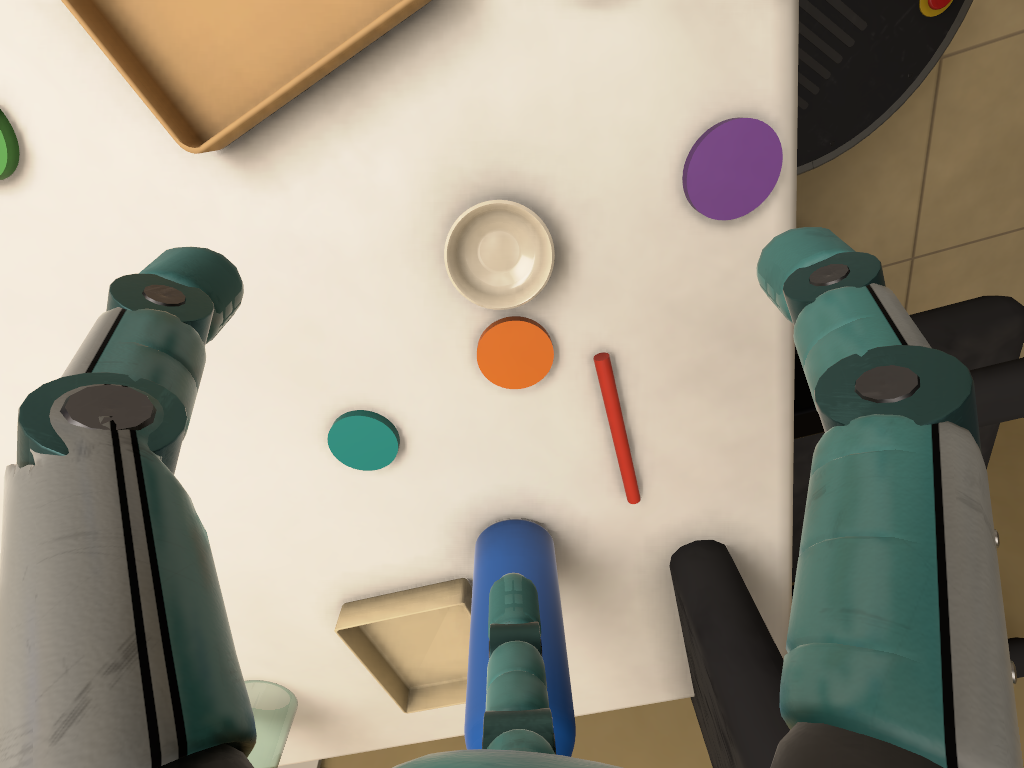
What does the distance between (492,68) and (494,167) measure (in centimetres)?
5.0

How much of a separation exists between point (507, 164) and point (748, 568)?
1.474 ft

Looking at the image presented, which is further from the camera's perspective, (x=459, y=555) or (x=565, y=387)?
(x=459, y=555)

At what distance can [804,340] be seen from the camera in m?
0.090

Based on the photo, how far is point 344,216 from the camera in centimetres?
29.8

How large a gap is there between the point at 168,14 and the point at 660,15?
0.255 metres

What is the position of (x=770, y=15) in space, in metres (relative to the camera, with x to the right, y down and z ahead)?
(0.137, -0.195, 0.250)

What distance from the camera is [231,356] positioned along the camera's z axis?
347mm

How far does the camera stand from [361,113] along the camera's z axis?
0.882 feet

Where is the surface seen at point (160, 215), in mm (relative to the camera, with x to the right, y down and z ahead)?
(-220, -105, 295)

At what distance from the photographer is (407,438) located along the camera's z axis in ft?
1.274

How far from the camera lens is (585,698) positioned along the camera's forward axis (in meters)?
0.609

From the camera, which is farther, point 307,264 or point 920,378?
point 307,264

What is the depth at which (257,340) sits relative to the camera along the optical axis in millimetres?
340

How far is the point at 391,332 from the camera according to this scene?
33.9cm

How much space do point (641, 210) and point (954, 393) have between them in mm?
263

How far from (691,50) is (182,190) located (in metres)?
0.307

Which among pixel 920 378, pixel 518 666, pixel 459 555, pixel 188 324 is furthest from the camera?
pixel 459 555

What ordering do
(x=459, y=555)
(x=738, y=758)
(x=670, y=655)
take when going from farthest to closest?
(x=670, y=655)
(x=459, y=555)
(x=738, y=758)

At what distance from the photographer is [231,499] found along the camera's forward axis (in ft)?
1.375

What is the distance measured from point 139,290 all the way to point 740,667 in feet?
1.423

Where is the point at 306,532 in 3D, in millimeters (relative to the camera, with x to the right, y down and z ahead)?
(-193, 139, 443)

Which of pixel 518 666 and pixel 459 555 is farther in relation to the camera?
pixel 459 555
